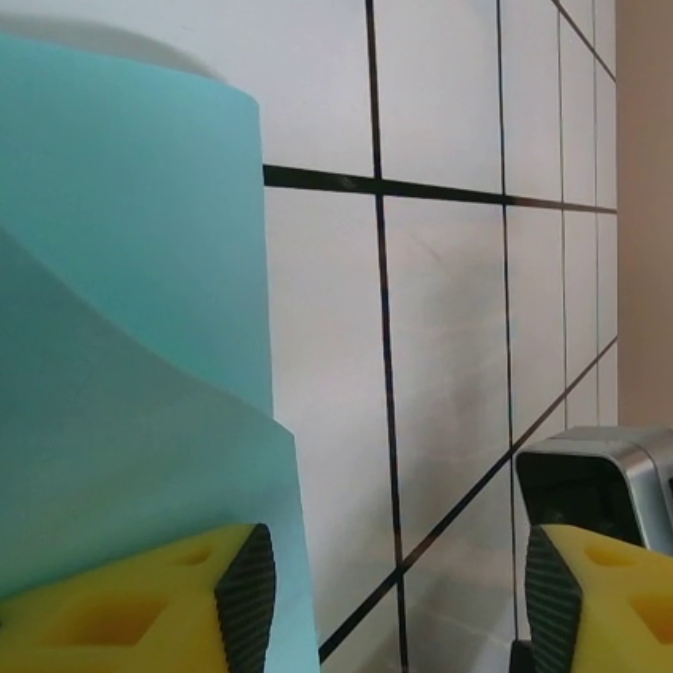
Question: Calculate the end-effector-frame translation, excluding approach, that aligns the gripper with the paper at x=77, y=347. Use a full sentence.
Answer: The alignment correction needed for the paper at x=77, y=347 in the gripper's frame is 42 millimeters left and 33 millimeters up.

